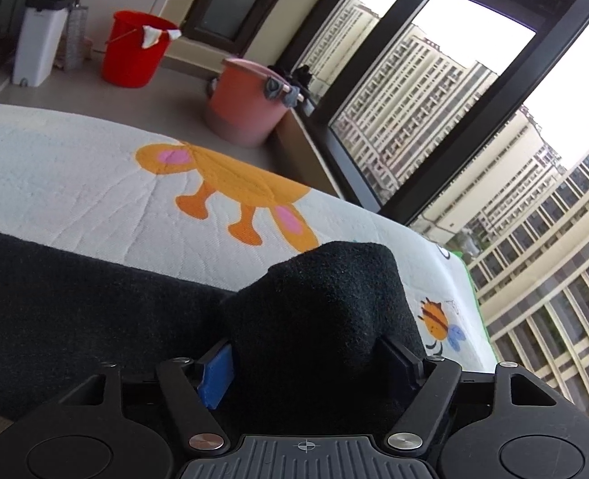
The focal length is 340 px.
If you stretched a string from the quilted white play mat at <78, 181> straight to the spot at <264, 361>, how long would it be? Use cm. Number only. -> 18.8
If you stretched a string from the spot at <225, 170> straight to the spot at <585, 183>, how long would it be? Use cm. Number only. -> 92.4
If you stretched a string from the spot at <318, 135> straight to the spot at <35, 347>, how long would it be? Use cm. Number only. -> 142.6
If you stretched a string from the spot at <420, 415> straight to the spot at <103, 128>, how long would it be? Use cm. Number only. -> 31.4
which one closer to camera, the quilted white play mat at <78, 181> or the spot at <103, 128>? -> quilted white play mat at <78, 181>
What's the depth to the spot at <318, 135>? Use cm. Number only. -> 142.7
